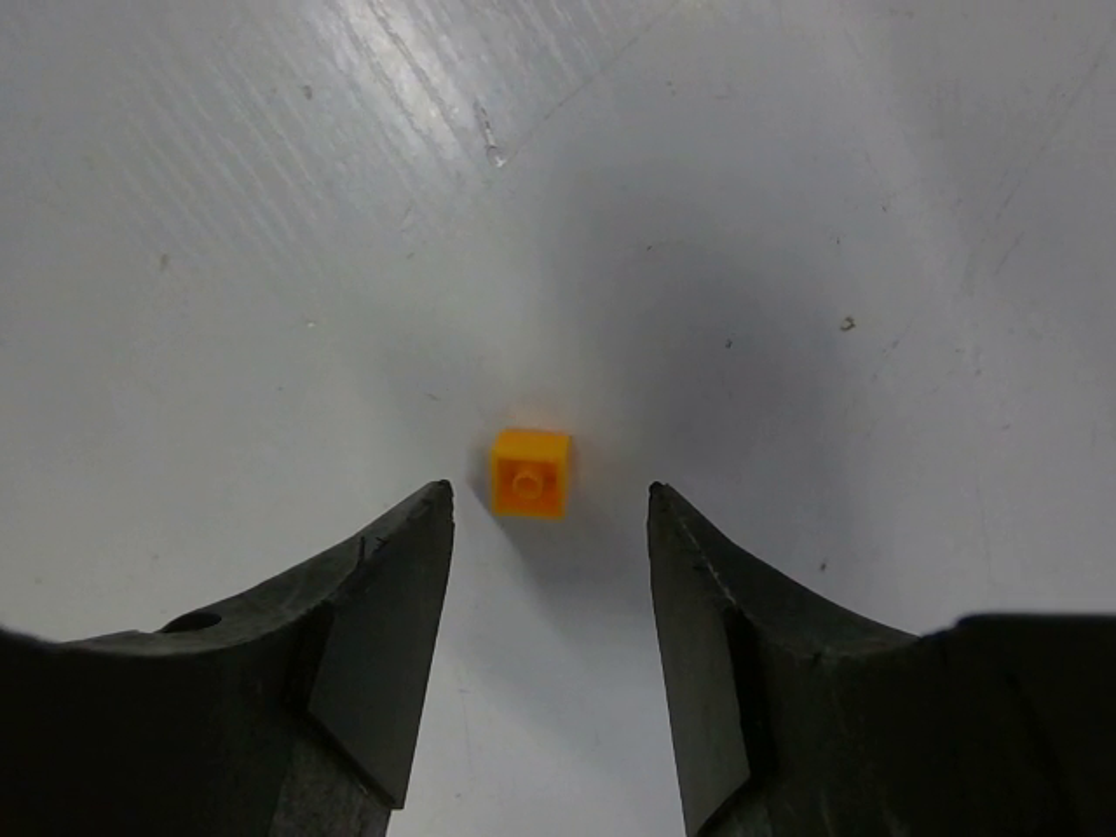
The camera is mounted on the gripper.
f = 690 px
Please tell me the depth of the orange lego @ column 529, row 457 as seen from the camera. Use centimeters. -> 15 centimeters.
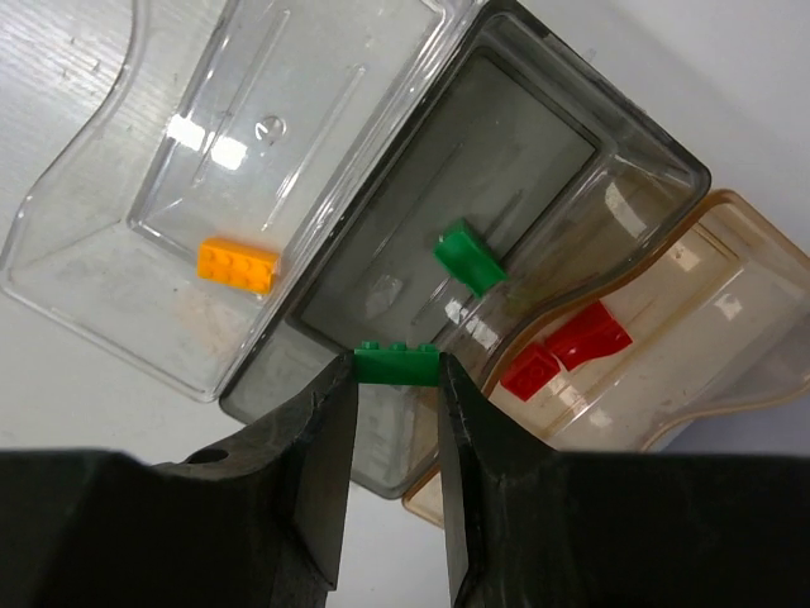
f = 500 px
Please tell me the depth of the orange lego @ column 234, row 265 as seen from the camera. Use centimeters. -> 21 centimeters.
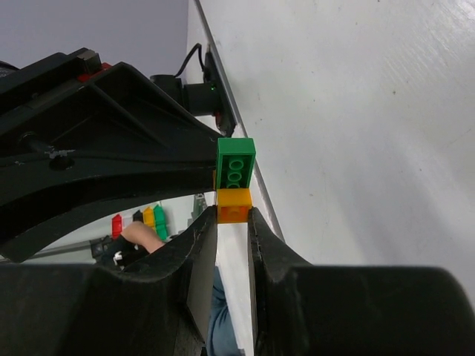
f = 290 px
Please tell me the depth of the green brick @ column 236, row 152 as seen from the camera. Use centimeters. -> 12 centimeters.
